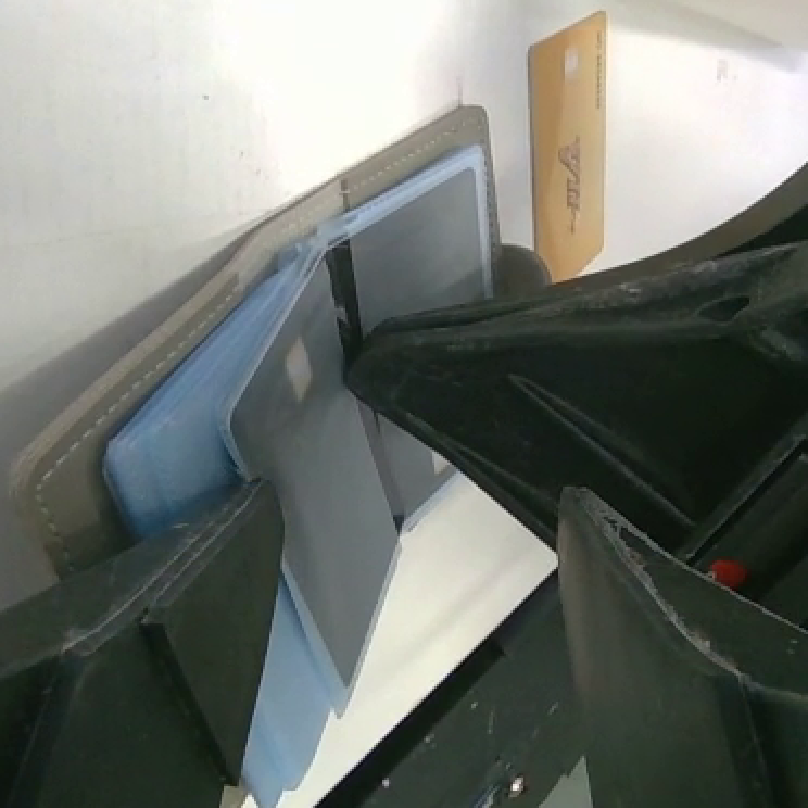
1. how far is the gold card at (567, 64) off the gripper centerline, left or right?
right 0.041 m
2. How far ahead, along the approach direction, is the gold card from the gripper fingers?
0.166 m
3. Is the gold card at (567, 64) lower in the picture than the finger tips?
no
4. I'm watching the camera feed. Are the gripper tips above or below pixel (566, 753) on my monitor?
above
